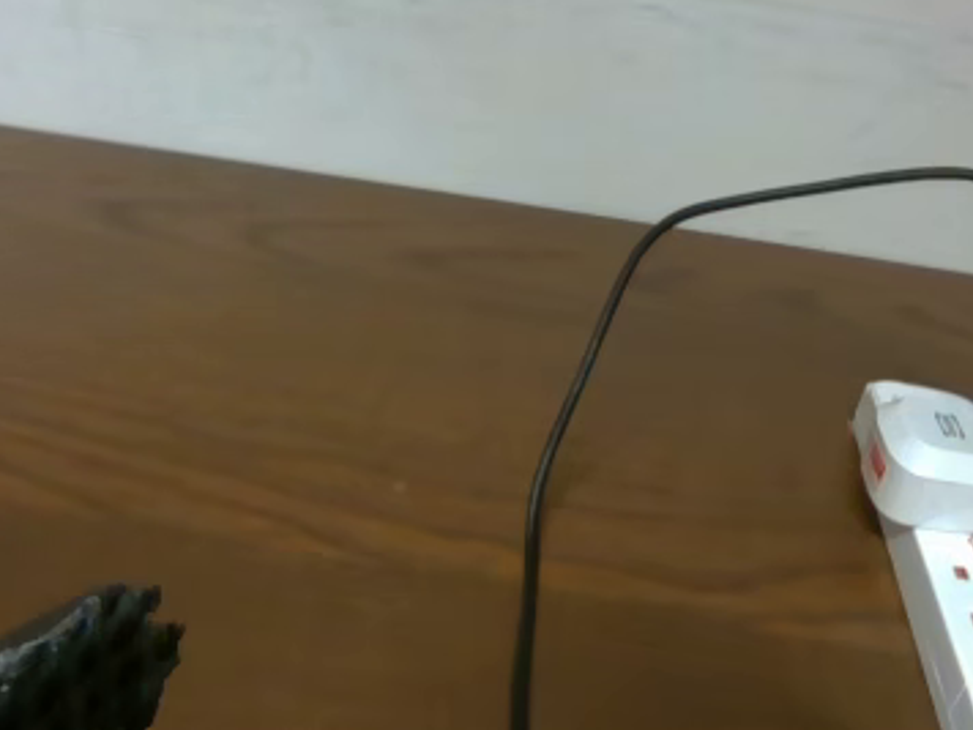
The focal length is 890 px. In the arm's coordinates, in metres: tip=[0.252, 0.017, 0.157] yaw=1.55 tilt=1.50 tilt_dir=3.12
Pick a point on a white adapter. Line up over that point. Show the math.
White adapter: at (963, 482)
Going straight down, the gripper lands: below the image
Error right in the image: about 0.149 m
Error up in the image: about 0.191 m
Image right, in the arm's axes = (cos(yaw), sin(yaw)) = (cos(1.55), sin(1.55)) = (0.021, 1.000)
Image up, in the arm's axes = (-sin(yaw), cos(yaw)) = (-1.000, 0.021)
Move = error right * image right + error up * image up = 0.149 * (0.021, 1.000) + 0.191 * (-1.000, 0.021) = (-0.188, 0.153) m
Goal = tip + move = (0.252, 0.017) + (-0.188, 0.153) = (0.064, 0.170) m
Distance to move = sqrt((-0.188)^2 + 0.153^2) = 0.242 m
Lined up before the move (within 0.02 m)? 0.242 >= 0.02, so no
